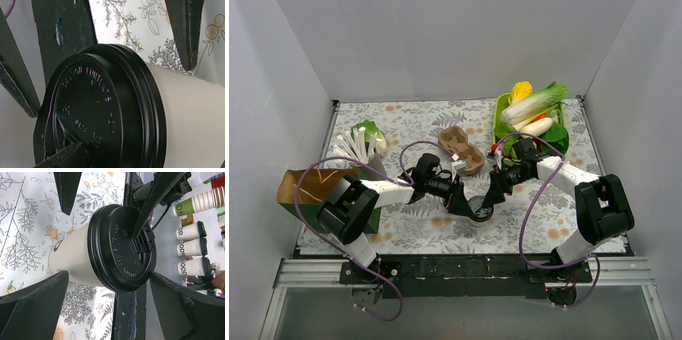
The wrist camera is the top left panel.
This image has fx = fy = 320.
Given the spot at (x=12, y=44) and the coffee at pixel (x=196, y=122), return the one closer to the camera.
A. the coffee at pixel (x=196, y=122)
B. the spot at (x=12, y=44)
A
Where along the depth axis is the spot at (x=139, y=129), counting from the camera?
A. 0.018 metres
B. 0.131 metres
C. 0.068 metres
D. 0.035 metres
B
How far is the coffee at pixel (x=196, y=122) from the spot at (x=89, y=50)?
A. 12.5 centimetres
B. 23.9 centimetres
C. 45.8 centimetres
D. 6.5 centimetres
D
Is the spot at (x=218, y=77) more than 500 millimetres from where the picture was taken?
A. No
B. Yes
A
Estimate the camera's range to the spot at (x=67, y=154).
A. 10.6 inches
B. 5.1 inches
B
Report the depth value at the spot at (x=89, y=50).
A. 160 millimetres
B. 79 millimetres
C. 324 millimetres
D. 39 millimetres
A
